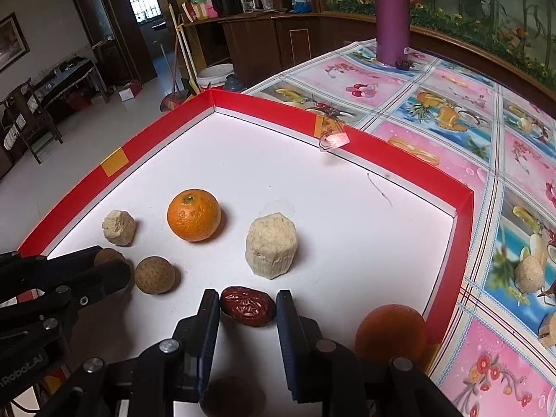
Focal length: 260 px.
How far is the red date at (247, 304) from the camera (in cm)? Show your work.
True span ≈ 1.8 cm
Edge pixels: (243, 324), (252, 288)
Apparent span = √((252 − 243)² + (324 − 288)²) = 37 px
Depth = focal length × true span ÷ apparent span = 260 × 1.8 ÷ 37 = 12.6 cm
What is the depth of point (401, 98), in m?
0.25
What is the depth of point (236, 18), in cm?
109.7
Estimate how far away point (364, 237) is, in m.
0.15
